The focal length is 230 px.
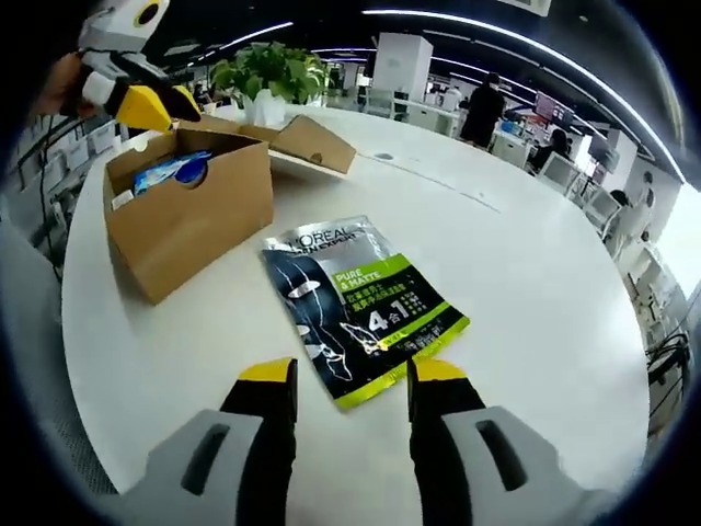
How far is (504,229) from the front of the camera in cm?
29.3

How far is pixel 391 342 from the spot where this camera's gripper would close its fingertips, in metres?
0.029

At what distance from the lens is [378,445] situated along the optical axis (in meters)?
0.099

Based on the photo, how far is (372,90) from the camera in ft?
8.722

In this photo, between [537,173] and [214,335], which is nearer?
[214,335]

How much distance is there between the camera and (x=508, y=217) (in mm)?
326

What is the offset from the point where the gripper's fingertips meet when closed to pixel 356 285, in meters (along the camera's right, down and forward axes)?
(-0.007, -0.035, 0.054)

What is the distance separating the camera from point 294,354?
0.138 m

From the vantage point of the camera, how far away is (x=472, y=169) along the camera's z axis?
19.45 inches

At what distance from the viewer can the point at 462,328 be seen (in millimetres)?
162

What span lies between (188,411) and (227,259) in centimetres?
13.8

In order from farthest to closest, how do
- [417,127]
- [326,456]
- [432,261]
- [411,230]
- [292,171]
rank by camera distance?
[417,127]
[292,171]
[411,230]
[432,261]
[326,456]

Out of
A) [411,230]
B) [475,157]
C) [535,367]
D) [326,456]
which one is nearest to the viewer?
[326,456]

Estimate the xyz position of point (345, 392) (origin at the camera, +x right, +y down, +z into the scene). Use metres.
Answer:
(-0.003, 0.080, 0.123)

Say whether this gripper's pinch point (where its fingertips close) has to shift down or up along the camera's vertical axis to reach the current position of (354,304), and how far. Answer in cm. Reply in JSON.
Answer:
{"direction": "up", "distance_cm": 2.2}

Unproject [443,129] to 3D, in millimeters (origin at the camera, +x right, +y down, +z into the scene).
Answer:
(1280, -1805, 2677)

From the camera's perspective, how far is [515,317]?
174 mm

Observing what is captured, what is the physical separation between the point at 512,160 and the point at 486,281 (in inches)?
115.06

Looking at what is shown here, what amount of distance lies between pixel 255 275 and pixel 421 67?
5978mm

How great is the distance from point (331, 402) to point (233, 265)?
0.140 meters

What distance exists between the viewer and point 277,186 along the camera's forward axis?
30.2 cm

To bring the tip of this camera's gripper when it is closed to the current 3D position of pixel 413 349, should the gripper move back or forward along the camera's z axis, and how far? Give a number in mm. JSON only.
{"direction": "forward", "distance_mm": 20}

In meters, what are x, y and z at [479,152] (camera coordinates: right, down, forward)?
(0.476, -0.396, 0.699)

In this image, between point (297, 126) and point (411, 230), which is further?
point (411, 230)

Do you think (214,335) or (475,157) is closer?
(214,335)

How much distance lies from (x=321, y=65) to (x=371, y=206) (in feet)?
2.005

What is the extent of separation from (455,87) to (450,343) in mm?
6971
